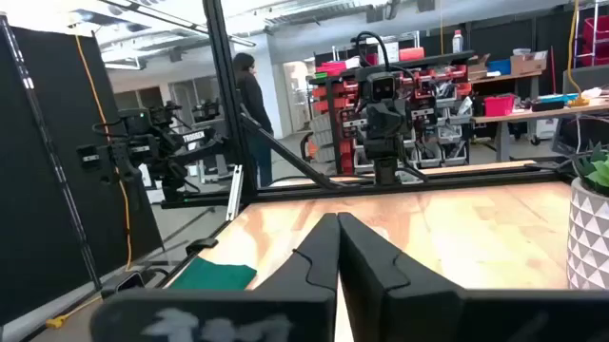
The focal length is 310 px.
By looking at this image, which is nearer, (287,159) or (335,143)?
(287,159)

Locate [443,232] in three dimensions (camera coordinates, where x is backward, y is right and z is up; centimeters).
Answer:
(-52.2, 23.4, -10.2)

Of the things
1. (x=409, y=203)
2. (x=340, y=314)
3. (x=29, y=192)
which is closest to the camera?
(x=340, y=314)

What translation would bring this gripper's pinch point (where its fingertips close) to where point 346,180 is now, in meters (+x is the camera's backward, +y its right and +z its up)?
(-0.727, 0.100, -0.003)

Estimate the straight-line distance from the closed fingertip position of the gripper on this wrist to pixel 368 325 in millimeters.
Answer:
43

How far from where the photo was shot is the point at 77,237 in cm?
201.5

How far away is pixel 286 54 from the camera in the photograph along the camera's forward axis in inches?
194.54

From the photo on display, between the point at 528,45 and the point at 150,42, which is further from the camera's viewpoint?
the point at 150,42

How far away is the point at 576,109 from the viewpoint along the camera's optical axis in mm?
2002

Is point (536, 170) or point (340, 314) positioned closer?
point (340, 314)

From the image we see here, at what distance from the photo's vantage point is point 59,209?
1.934 meters

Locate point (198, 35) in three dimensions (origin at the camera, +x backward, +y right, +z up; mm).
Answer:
(-4791, -1676, 2135)

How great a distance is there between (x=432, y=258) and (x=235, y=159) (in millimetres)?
534

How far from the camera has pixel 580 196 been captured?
308 millimetres

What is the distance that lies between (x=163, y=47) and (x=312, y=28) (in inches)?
93.76

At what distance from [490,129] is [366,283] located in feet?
11.104

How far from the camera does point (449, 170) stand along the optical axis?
0.815 m

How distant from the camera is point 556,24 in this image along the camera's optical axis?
392.1 centimetres

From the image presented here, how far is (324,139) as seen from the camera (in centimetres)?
305.7

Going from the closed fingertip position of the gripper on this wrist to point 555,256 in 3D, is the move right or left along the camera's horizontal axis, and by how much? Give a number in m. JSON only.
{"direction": "right", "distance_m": 0.323}

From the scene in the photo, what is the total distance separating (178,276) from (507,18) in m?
5.089

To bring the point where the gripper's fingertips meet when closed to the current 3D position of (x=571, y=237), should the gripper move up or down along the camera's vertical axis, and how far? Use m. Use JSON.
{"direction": "down", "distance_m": 0.051}

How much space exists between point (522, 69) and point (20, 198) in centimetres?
483.2

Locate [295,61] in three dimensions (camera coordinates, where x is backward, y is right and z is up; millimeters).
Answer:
(-4938, -166, 1779)

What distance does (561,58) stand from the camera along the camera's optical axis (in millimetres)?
3927

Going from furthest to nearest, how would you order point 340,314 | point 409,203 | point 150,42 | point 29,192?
point 150,42 → point 29,192 → point 409,203 → point 340,314

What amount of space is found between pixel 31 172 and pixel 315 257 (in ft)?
7.835
